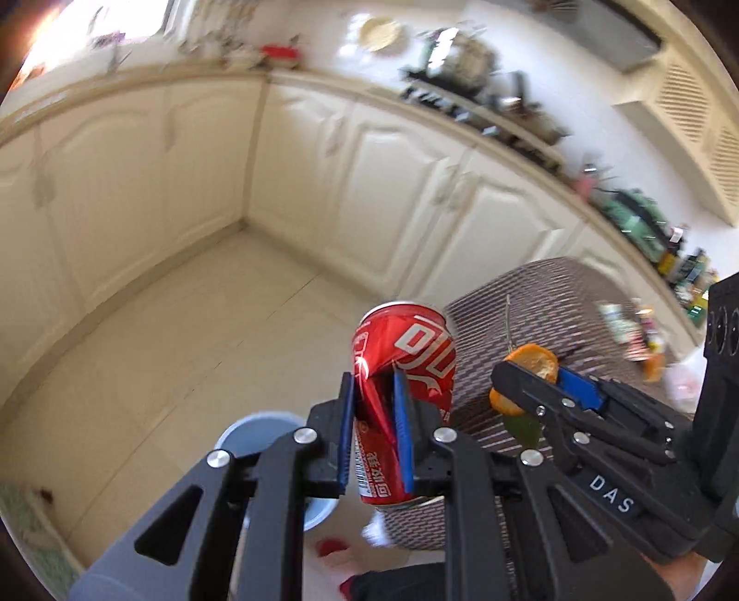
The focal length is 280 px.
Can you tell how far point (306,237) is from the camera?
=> 115.2 centimetres
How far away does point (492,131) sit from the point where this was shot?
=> 71.7 centimetres
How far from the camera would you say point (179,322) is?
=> 84.0 centimetres
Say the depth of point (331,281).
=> 124.5 centimetres
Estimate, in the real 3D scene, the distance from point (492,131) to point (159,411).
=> 132.2 centimetres
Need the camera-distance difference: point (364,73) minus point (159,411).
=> 49.7 centimetres
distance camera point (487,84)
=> 78.7 centimetres
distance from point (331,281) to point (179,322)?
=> 66.6 centimetres
